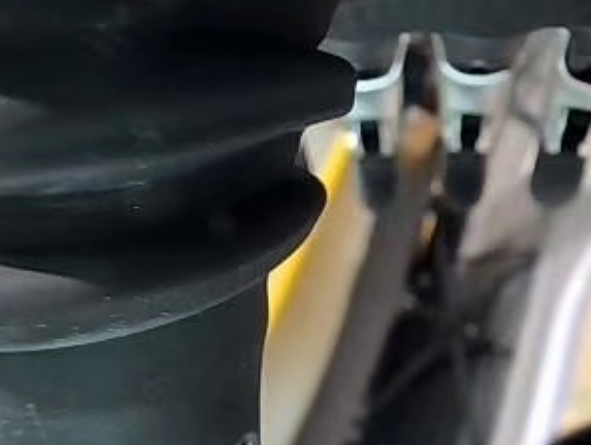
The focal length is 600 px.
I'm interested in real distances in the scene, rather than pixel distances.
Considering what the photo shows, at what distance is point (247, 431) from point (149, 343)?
24 mm

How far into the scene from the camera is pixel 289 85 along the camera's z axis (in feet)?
0.201

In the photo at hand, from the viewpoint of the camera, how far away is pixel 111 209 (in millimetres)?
59

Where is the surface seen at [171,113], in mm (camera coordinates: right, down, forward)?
(-10, -9, 52)

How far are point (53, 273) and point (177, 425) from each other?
28mm

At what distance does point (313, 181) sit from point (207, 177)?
0.76 inches

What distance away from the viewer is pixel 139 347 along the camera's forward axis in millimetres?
71

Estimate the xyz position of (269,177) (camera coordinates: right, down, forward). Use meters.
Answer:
(-0.003, -0.005, 0.071)

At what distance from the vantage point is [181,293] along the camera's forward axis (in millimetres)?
63

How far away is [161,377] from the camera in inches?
2.90

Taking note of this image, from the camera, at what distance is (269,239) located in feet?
0.226

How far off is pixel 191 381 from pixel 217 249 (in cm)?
2.0

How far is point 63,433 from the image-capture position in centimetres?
7.3

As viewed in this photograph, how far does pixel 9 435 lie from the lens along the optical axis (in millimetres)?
72

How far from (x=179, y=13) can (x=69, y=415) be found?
1.84 inches

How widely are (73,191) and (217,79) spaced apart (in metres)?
0.016

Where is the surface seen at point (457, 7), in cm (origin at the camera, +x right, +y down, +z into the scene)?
(2.3, -3.1, 8.7)

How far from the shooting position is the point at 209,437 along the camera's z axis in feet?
0.265
